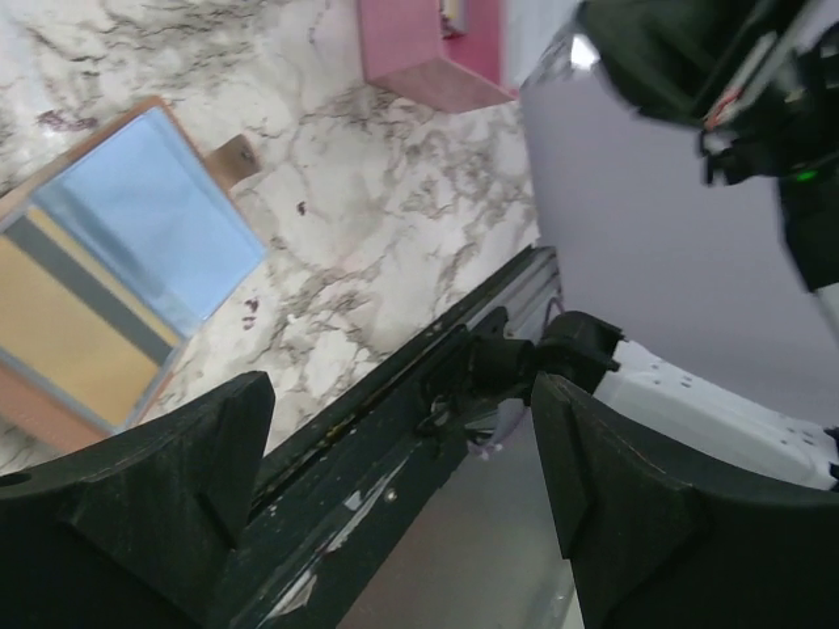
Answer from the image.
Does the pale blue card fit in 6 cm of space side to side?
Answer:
nope
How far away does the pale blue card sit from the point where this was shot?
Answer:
The distance from the camera to the pale blue card comes out to 24.4 cm.
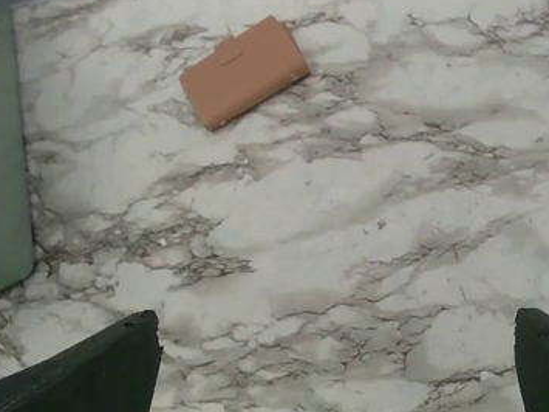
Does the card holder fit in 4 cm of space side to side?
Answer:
nope
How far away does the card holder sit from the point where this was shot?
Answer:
The distance from the camera to the card holder comes out to 53.1 cm.
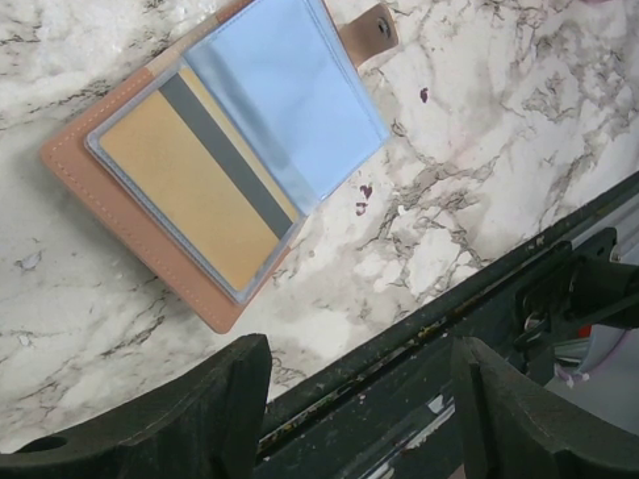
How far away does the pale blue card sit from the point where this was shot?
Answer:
The distance from the camera to the pale blue card comes out to 24.2 cm.
